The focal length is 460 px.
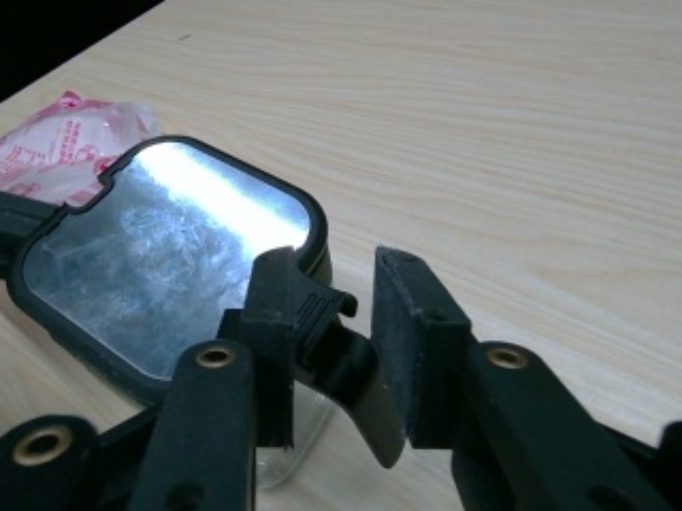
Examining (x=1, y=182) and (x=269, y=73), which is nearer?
(x=1, y=182)

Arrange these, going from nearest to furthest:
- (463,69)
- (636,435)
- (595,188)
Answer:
1. (636,435)
2. (595,188)
3. (463,69)

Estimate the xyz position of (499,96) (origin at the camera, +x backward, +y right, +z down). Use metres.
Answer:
(-0.315, 0.104, -0.105)

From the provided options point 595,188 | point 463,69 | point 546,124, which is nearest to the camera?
point 595,188

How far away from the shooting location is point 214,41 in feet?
1.447

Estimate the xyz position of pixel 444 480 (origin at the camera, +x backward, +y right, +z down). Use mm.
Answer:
(-170, 37, 81)

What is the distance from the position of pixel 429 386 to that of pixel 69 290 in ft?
0.339

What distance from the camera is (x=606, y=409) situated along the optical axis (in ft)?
0.590

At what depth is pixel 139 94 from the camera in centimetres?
39.4

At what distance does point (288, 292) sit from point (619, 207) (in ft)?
0.722

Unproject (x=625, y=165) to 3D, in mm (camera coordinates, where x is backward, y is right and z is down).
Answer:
(-260, 150, -48)

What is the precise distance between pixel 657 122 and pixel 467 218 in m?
0.129

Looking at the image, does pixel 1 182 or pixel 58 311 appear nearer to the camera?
pixel 58 311

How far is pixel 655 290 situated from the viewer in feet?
0.687

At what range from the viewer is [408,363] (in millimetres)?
79

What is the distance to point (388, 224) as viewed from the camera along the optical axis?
25.3 cm

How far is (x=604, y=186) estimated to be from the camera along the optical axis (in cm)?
25.2

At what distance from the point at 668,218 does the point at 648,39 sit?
174 mm

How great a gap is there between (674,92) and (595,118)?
5.0 centimetres

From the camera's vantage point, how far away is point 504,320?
0.685 feet

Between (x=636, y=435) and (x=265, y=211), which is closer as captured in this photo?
(x=265, y=211)

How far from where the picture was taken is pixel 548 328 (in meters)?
0.204

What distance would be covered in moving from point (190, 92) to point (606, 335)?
0.343m
